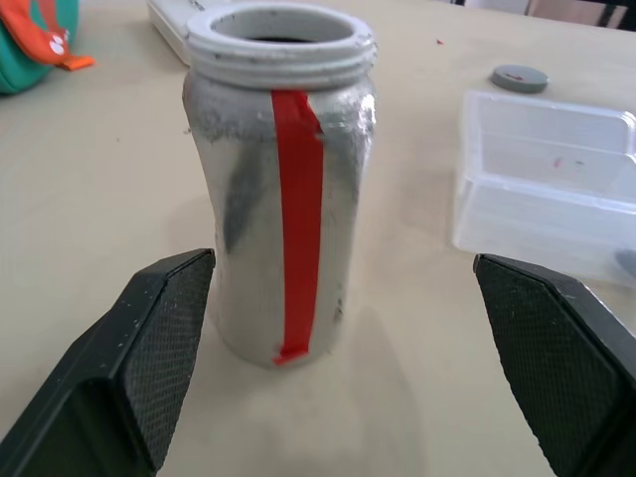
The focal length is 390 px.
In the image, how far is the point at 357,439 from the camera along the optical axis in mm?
122

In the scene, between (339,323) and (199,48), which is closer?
(199,48)

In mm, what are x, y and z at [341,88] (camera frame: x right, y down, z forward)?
(5, -34, 87)

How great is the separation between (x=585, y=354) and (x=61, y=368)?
82mm

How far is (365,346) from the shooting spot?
5.77 inches

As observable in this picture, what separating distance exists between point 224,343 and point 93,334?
0.286ft

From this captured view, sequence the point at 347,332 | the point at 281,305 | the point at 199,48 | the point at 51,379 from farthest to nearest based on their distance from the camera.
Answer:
the point at 347,332 → the point at 281,305 → the point at 199,48 → the point at 51,379

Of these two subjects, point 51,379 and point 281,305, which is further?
point 281,305

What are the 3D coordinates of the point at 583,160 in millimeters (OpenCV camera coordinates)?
(166, -49, 240)

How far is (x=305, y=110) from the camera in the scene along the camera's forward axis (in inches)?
3.31

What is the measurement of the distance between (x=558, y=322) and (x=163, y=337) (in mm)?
70

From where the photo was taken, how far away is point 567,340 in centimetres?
6.6

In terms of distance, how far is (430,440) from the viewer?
0.120 meters

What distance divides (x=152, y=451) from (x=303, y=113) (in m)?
0.070

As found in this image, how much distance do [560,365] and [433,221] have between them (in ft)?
0.471

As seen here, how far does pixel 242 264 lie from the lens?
0.365 ft

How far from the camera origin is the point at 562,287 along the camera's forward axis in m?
0.074

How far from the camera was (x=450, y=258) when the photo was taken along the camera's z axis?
18.5 centimetres

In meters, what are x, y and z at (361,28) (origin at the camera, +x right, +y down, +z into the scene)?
(0.010, -0.050, 0.092)

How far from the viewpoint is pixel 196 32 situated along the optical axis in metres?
0.084

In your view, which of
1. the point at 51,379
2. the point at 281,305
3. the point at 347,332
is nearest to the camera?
the point at 51,379

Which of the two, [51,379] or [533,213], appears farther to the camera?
[533,213]

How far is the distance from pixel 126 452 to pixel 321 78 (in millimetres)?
78
